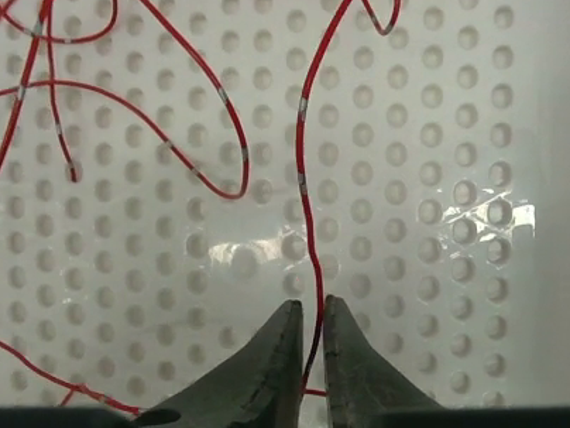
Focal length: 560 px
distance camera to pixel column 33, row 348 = 196 mm
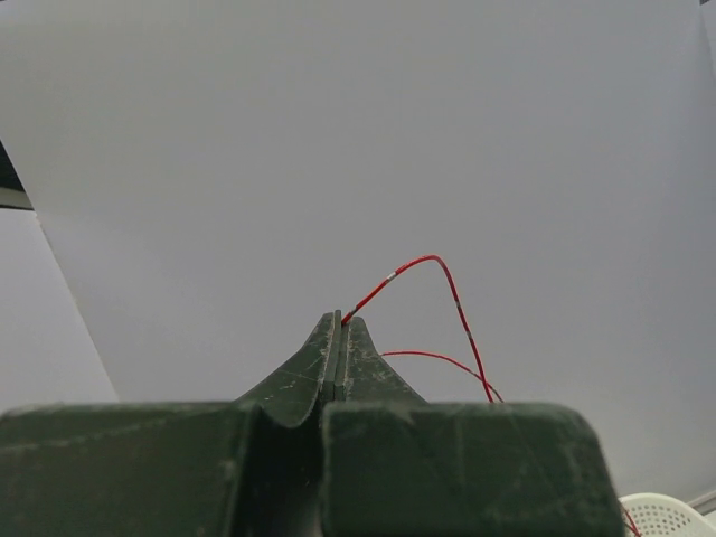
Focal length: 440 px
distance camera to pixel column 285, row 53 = 618 mm
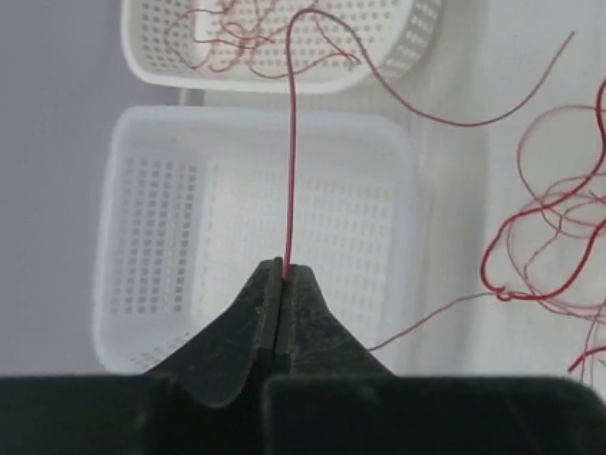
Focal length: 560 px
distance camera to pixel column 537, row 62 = 401 mm
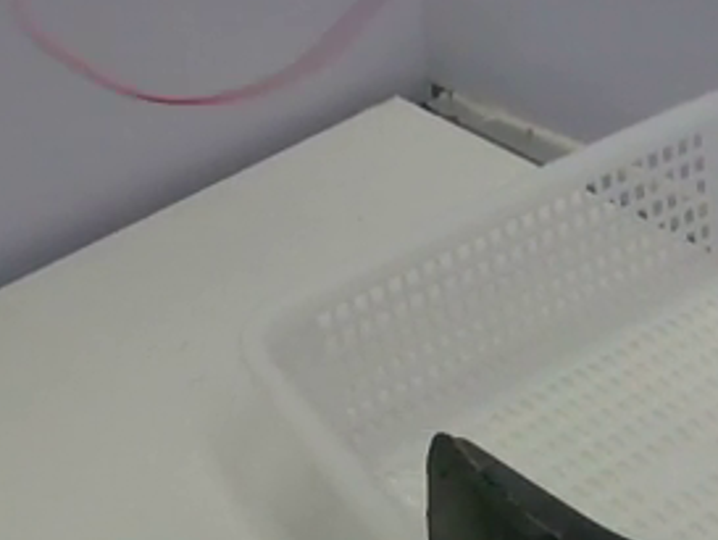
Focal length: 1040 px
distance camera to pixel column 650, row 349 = 595 mm
